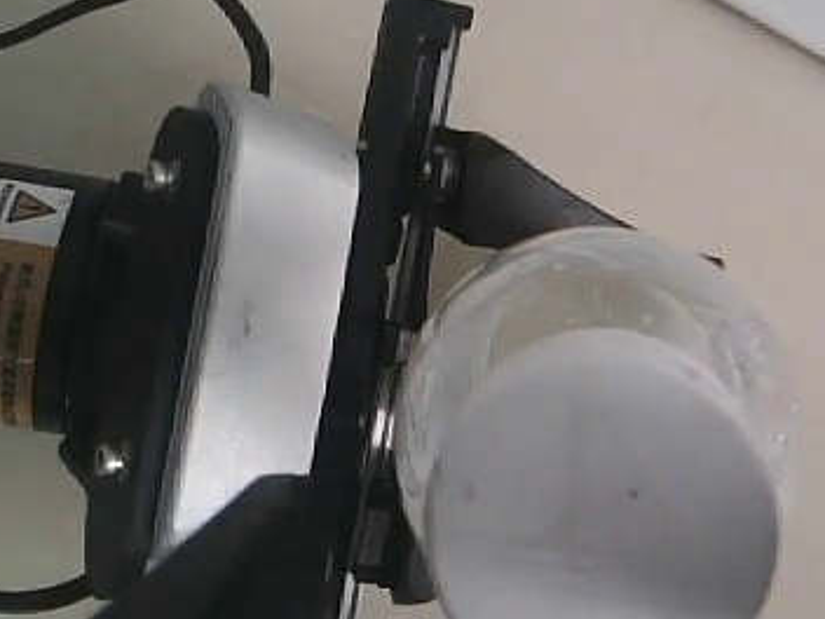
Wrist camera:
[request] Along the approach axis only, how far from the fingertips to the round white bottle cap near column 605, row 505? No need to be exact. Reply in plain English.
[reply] 6 millimetres.
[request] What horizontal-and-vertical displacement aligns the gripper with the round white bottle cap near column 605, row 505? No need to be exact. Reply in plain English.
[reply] Just 2 millimetres to the right and 3 millimetres up.
